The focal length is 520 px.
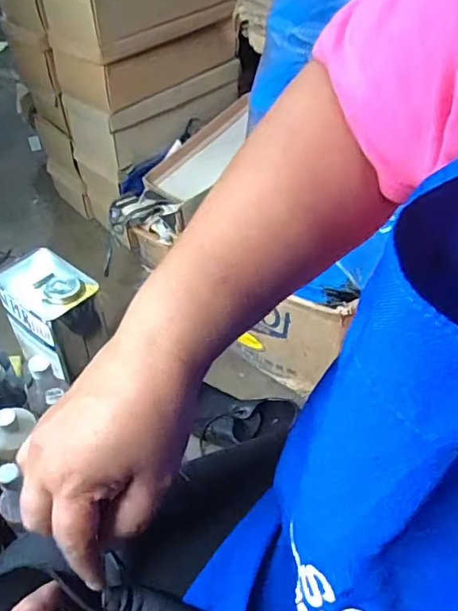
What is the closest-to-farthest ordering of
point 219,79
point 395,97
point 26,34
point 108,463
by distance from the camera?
point 108,463
point 395,97
point 26,34
point 219,79

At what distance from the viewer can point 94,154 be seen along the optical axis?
3.520ft

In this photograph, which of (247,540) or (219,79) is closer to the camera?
(247,540)

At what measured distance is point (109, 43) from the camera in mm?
919

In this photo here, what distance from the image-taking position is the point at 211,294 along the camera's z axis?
266 millimetres

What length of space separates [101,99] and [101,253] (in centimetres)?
32.8

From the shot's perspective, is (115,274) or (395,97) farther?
(115,274)

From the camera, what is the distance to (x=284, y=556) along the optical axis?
0.287 m

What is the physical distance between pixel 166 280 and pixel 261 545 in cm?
16.1

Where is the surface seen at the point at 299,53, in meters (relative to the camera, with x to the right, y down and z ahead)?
(0.084, -0.318, 0.774)

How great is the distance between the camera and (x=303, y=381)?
0.904 meters

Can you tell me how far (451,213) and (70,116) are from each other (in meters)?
1.081

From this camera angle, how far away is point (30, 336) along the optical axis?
0.792 meters

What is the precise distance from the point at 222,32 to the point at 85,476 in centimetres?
105.2

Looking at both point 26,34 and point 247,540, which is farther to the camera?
point 26,34

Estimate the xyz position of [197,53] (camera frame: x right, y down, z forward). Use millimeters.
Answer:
(-70, -458, 1079)

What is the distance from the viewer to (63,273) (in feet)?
2.637

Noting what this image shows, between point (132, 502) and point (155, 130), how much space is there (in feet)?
3.114

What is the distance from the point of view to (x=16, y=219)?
1.365 meters

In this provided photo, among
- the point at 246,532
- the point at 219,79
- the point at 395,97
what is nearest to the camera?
the point at 395,97

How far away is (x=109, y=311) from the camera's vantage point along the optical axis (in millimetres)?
1085

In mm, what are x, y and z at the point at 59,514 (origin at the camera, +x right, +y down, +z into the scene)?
(-84, 103, 232)

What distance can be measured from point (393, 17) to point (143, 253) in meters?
0.952
